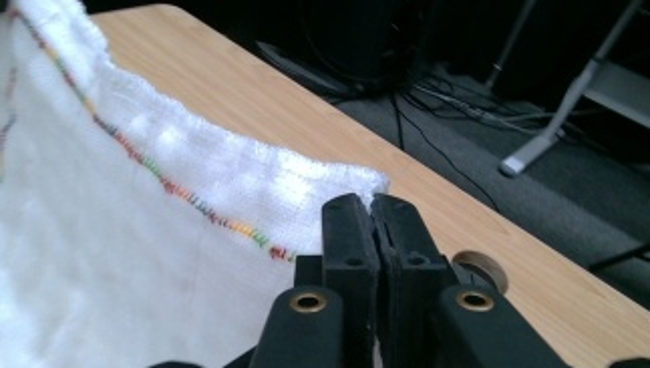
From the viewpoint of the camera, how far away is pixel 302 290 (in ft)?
0.231

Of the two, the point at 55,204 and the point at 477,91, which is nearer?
the point at 55,204

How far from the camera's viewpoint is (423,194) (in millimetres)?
426

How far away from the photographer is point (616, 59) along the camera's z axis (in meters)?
1.773

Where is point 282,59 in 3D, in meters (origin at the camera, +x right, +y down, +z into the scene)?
(-0.174, -0.518, 1.838)

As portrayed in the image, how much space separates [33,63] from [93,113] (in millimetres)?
52

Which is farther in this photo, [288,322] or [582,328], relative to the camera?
[582,328]

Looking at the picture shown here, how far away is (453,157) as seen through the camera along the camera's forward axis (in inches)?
65.88

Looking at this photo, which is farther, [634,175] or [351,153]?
[634,175]

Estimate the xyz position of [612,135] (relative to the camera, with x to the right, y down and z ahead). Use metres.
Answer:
(1.261, -0.211, 1.899)

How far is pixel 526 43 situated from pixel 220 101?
71.76 inches

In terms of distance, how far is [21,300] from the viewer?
0.238m

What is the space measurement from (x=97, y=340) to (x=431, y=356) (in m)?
0.200

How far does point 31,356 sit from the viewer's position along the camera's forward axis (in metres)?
0.226

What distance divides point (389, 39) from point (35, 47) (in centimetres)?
161.2

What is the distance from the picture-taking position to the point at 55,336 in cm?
22.6

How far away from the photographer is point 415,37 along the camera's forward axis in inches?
67.60

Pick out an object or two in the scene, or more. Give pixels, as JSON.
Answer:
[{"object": "cloth", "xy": [107, 282]}]
